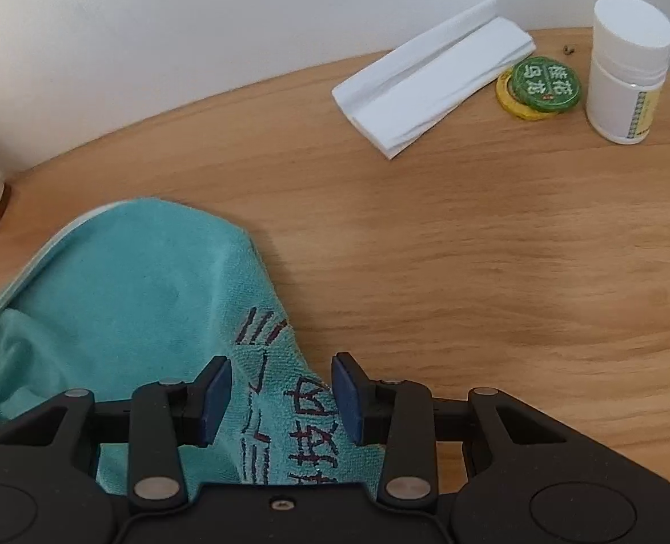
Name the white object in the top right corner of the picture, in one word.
Bottle

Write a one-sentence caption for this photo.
A dark gripper is positioned over a teal cloth with dark red markings, with a few small items farther back.

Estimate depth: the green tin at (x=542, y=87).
~16.4 cm

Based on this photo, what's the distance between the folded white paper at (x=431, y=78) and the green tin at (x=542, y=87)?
~5.6 cm

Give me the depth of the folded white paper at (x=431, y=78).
~19.1 cm

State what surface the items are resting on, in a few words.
A light brown wood-grain surface

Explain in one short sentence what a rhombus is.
A rhombus is a quadrilateral whose four sides are all the same length.

